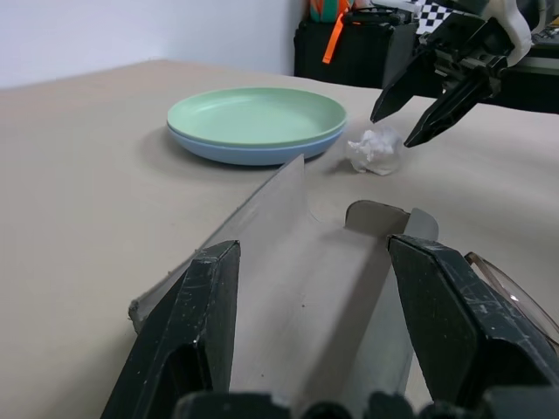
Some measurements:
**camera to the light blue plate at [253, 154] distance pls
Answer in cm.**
30.4 cm

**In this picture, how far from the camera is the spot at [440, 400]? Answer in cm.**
7.1 cm

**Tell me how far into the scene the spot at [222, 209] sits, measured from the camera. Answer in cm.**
25.0 cm

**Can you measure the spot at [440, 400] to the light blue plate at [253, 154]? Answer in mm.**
256 mm

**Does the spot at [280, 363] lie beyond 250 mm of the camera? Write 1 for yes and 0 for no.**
0

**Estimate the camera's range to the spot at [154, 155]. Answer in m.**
0.321 m

